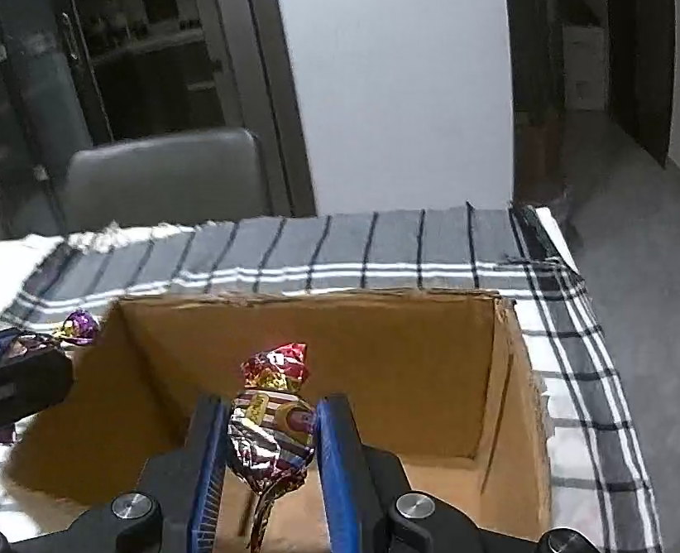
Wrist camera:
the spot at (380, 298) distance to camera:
0.27 meters.
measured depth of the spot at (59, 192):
1.75 meters.
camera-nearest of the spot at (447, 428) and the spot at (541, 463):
The spot at (541, 463).
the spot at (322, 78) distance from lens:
1.31 meters.
